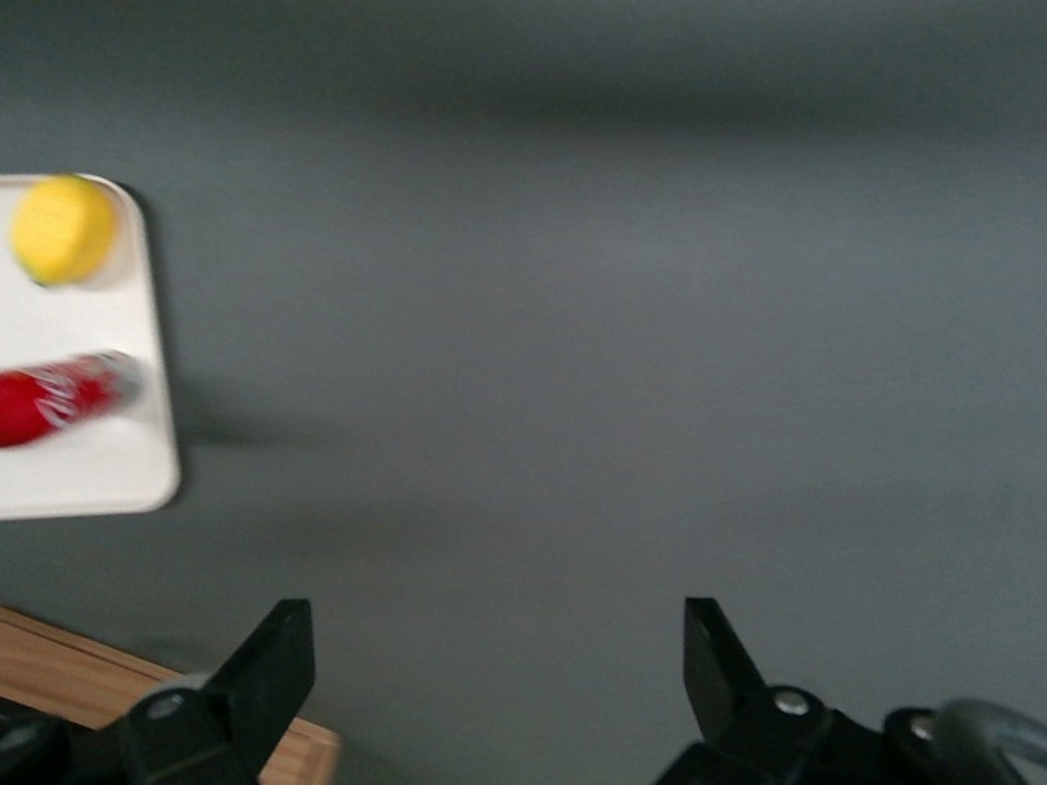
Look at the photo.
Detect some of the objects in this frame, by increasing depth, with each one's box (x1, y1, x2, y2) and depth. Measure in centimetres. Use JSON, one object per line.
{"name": "red soda can", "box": [0, 352, 141, 448], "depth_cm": 39.1}
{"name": "yellow lemon", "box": [10, 175, 116, 286], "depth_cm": 43.6}
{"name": "wooden board", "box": [0, 608, 339, 785], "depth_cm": 48.9}
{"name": "white tray", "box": [0, 175, 180, 520], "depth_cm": 51.1}

